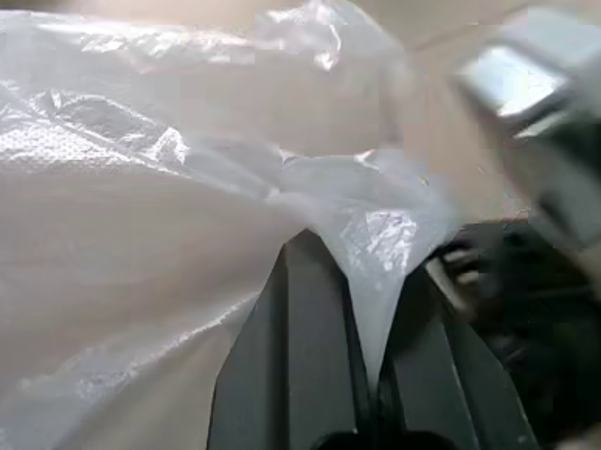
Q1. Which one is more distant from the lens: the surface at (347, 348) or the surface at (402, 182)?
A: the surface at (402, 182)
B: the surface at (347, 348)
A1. A

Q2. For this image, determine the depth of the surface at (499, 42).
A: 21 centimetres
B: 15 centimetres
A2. B

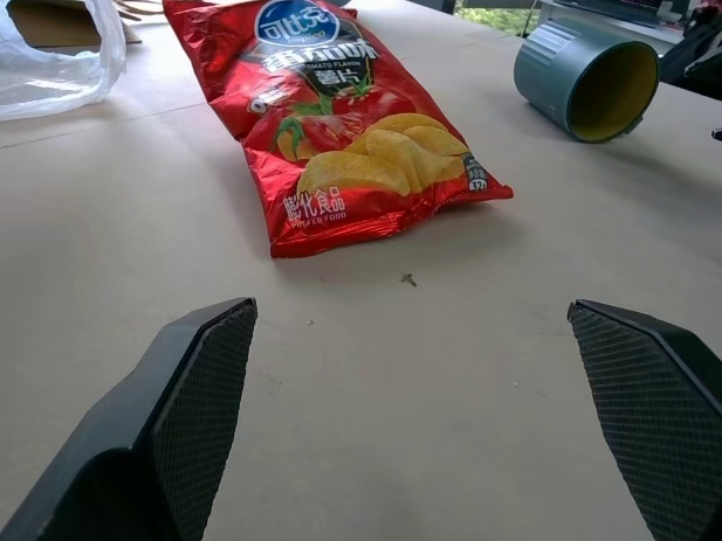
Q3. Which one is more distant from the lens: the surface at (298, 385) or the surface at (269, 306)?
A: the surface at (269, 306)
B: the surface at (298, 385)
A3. A

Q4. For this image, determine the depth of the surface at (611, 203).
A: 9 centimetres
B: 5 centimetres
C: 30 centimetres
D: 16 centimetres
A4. C

